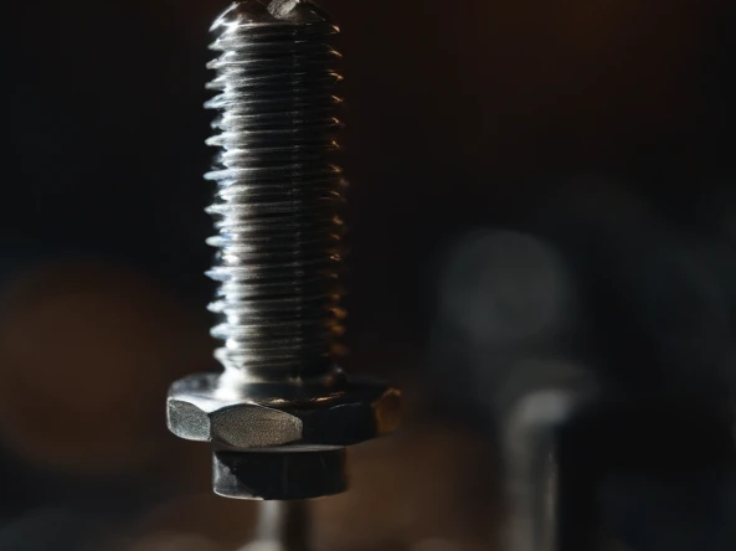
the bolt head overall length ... 1.6 centimeters
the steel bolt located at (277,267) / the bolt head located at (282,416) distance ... 1.1 centimeters
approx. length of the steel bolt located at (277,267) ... 3.5 centimeters
